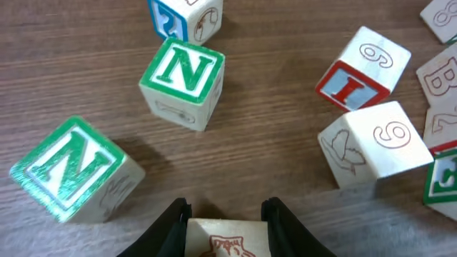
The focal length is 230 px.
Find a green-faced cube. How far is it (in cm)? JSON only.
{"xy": [78, 174], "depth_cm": 8.2}
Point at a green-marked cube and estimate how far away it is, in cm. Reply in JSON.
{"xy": [440, 193], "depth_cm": 11.1}
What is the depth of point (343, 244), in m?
0.108
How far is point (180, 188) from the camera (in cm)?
11.2
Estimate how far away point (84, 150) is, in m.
0.085
